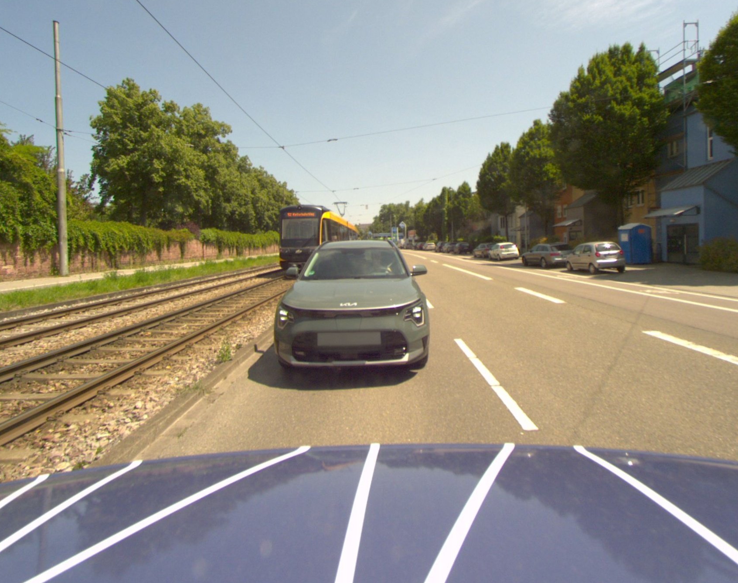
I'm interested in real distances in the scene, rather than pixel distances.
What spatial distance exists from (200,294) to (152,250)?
16.1m

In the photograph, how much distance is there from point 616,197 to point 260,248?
43797 millimetres

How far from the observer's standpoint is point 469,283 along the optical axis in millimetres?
14836

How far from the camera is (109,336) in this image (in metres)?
8.15

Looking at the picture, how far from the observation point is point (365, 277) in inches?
288

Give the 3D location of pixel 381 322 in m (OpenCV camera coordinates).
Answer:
(0.13, 0.31, 4.17)

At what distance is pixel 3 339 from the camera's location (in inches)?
326

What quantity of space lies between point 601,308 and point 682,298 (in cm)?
423

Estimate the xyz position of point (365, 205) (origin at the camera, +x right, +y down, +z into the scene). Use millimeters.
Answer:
(-297, -10121, 45327)

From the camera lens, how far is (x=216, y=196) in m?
44.7

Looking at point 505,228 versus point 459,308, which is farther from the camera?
point 505,228

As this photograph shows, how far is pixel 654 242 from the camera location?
22.0 metres

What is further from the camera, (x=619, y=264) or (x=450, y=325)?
(x=619, y=264)

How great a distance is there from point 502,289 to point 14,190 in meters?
19.4

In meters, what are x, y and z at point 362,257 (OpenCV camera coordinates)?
(-0.08, -0.52, 5.85)

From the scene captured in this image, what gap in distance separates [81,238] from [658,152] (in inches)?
1261

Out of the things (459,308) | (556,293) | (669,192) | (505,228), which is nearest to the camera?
(459,308)

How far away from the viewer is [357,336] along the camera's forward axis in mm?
4159

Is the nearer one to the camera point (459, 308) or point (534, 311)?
point (534, 311)

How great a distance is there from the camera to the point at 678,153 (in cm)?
2278

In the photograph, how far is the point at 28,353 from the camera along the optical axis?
7.00 meters

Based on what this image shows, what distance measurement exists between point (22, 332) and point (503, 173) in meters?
43.7

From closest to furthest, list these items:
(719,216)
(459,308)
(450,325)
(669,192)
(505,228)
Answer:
(450,325) → (459,308) → (719,216) → (669,192) → (505,228)
